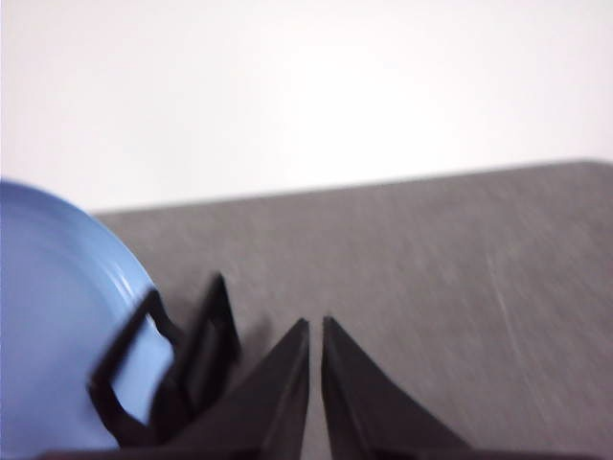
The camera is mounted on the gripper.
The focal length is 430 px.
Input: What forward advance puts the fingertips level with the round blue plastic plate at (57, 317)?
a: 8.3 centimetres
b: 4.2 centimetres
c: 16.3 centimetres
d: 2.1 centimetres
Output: c
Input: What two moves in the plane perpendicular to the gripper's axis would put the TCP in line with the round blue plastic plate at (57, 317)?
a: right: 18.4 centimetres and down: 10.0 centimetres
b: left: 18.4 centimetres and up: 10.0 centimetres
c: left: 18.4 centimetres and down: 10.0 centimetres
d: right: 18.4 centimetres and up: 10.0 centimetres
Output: c
